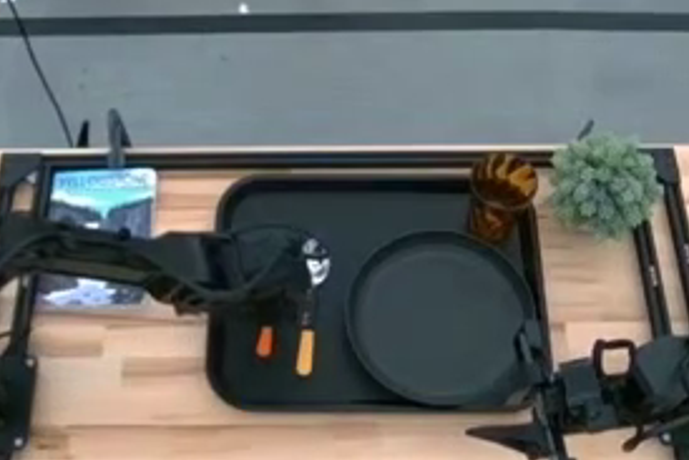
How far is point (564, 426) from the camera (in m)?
0.797
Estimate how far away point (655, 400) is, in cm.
75.8
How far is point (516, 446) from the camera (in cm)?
81.9
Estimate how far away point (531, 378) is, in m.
0.815
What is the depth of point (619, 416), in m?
0.801
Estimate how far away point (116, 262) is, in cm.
76.7
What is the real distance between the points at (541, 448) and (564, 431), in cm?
4.0
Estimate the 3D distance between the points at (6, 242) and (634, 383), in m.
0.596
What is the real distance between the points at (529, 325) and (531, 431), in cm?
10.9
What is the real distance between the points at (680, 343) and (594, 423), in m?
0.111
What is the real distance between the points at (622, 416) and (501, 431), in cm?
12.2
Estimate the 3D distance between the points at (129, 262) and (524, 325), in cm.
40.4
